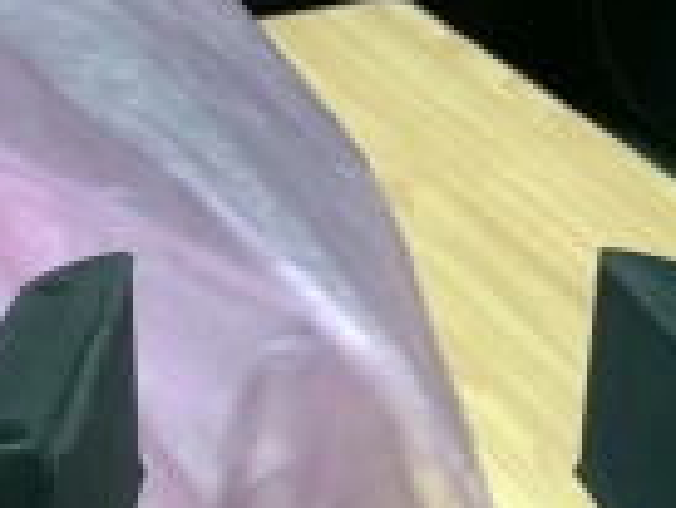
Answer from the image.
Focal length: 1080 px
Q: Camera-to-spot at pixel (673, 101) range?
A: 72.3 in or so.
Q: Distance between the spot at pixel (115, 397) and the spot at pixel (673, 101) please
A: Roughly 73.3 in in a straight line.
Q: What's the camera depth reading for the spot at pixel (37, 357)?
A: Roughly 3.2 in.
